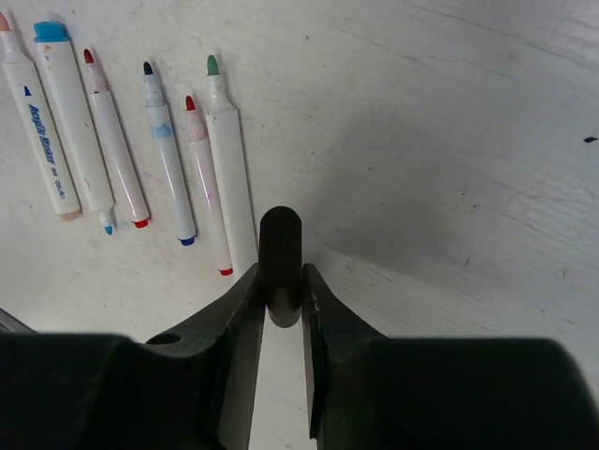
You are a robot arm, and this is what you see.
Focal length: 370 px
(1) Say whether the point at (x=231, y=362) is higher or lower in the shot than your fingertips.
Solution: The point at (x=231, y=362) is lower in the shot.
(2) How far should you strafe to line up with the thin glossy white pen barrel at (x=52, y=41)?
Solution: It comes to 10.2 cm to the left.
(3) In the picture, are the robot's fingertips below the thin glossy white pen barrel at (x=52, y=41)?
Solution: Yes.
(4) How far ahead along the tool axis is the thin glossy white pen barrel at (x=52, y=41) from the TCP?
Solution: 8.2 cm from the fingertips.
